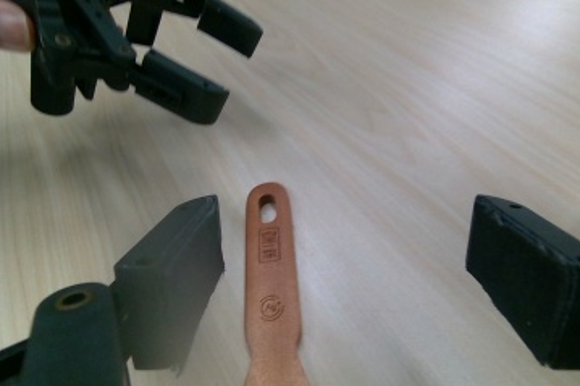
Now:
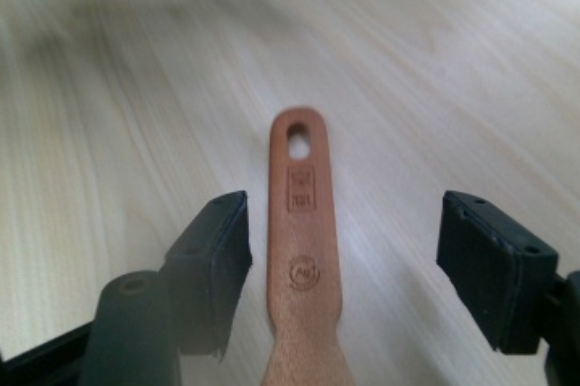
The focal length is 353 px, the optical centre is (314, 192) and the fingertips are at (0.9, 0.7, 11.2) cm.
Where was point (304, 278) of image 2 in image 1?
[271, 311]
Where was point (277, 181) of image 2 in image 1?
[251, 240]
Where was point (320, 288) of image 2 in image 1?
[284, 318]
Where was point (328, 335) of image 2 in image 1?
[290, 352]
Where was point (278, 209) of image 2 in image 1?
[252, 261]
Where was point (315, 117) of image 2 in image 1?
[280, 189]
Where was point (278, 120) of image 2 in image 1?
[252, 193]
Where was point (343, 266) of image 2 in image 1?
[303, 301]
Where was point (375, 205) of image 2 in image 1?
[328, 253]
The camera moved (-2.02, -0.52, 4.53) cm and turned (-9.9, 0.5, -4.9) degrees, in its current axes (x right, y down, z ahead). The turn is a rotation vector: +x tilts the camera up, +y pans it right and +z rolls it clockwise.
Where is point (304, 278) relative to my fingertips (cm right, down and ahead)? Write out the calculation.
In image 1: (271, 311)
Lens distortion: small
With the camera's turn undone = (271, 311) rotated by (9.9, -0.5, 4.9) degrees = (263, 242)
Parallax in x = 263 - 304 = -41 px
Pixels from centre = 263 - 314 = -51 px
Depth = (focal length × move right - pixels from centre × move ahead) / parallax = (353 × (-2.02) - (-51) × 4.53) / (-41) = (-713.06 - (-231.03)) / (-41) = -482.03 / (-41) = 11.8 cm
Right of the camera = (x - centre x) × depth / focal length = (304 - 314) × 11.8 / 353 = -0.3 cm
Down from the camera = (y - centre y) × depth / focal length = (278 - 192) × 11.8 / 353 = 2.9 cm
From the fingertips = (right, down, depth) - fingertips = (-0.3, 2.9, 11.8) - (0.9, 0.7, 11.2) = (-1.2, 2.2, 0.6) cm
Between the fingers? no
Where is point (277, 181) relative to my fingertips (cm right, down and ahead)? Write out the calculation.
In image 1: (251, 240)
Lens distortion: small
With the camera's turn undone = (251, 240) rotated by (9.9, -0.5, 4.9) degrees = (247, 173)
Parallax in x = 247 - 277 = -30 px
Pixels from centre = 247 - 314 = -67 px
Depth = (focal length × move right - pixels from centre × move ahead) / parallax = (353 × (-2.02) - (-67) × 4.53) / (-30) = (-713.06 - (-303.51)) / (-30) = -409.55 / (-30) = 13.7 cm
Right of the camera = (x - centre x) × depth / focal length = (277 - 314) × 13.7 / 353 = -1.4 cm
Down from the camera = (y - centre y) × depth / focal length = (181 - 192) × 13.7 / 353 = -0.4 cm
From the fingertips = (right, down, depth) - fingertips = (-1.4, -0.4, 13.7) - (0.9, 0.7, 11.2) = (-2.3, -1.1, 2.5) cm
Between the fingers? no
